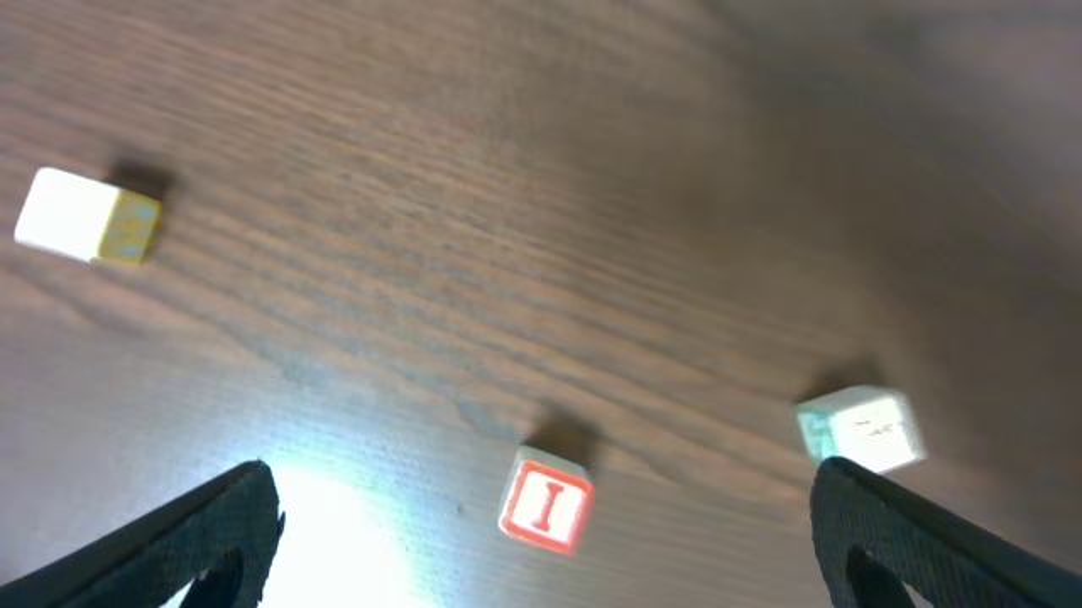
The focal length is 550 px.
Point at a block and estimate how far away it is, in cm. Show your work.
Position in the image: (88, 220)
Opposite edges: (76, 258), (99, 181)
Size in the image = √((99 − 76)² + (258 − 181)²) = 80 px
True size ≈ 3.2 cm
Depth = focal length × true size / size in the image = 550 × 3.2 / 80 = 22.0 cm
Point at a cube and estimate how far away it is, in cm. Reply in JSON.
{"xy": [857, 424], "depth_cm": 23.0}
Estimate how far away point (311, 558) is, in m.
0.241
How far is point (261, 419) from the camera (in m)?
0.244
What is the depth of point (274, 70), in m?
0.255
